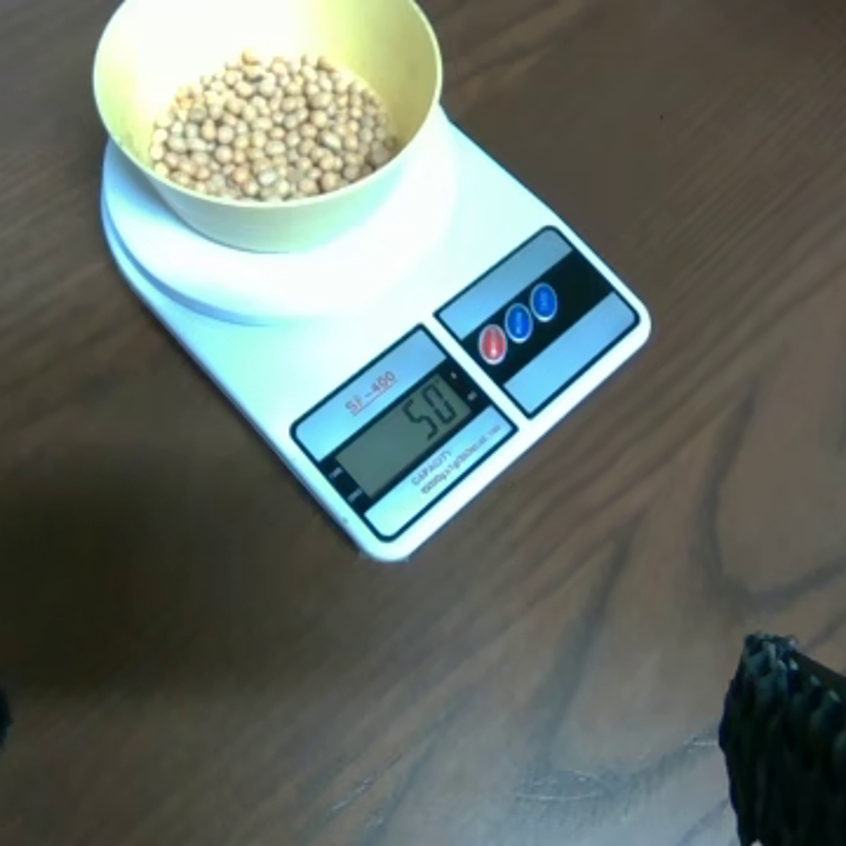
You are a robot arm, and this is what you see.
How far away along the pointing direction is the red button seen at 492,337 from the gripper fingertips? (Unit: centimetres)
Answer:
20.9 centimetres
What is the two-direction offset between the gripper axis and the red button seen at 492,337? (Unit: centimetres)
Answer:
right: 4.7 centimetres / down: 2.7 centimetres
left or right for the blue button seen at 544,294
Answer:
right
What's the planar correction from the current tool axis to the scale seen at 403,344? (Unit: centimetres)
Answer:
right: 1.2 centimetres / down: 2.8 centimetres
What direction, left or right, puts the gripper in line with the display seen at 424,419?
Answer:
right
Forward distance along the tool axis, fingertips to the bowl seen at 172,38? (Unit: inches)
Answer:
9.7 inches
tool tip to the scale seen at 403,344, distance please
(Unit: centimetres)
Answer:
20.5 centimetres
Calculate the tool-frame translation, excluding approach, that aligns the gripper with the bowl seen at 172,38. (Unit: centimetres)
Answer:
left: 7.4 centimetres / up: 7.7 centimetres
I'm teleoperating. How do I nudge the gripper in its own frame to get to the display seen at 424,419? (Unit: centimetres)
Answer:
right: 2.0 centimetres / down: 5.0 centimetres / forward: 18.2 centimetres
